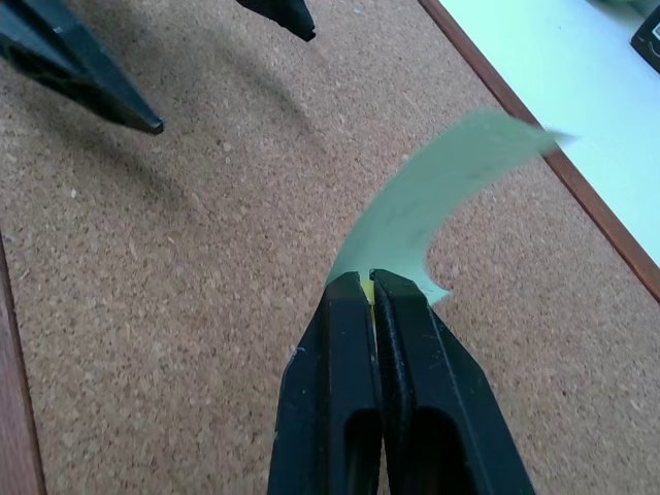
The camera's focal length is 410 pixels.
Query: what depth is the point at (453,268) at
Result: about 6.8in
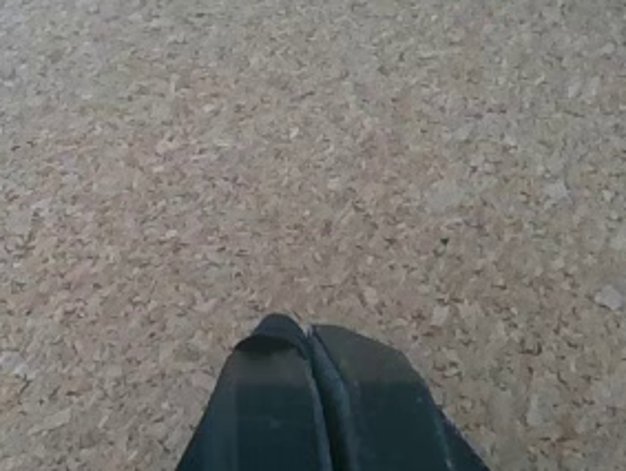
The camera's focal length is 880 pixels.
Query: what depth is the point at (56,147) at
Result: about 5.7in
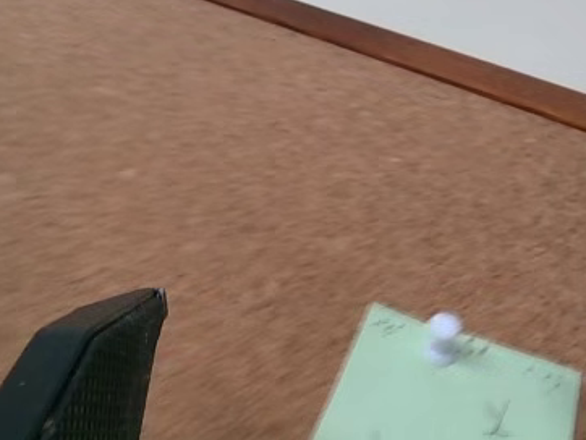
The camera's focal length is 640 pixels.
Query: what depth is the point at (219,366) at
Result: about 5.6in
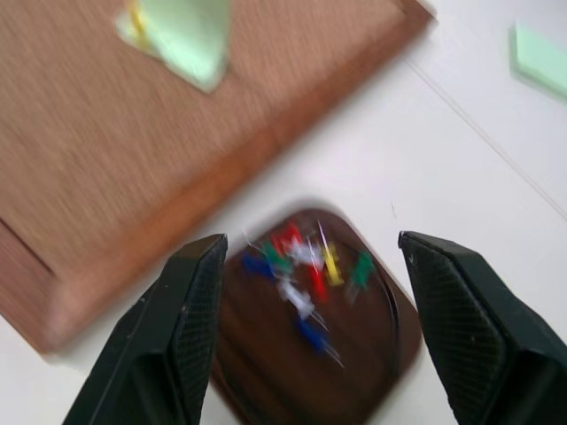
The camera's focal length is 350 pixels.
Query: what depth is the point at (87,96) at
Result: about 5.9in
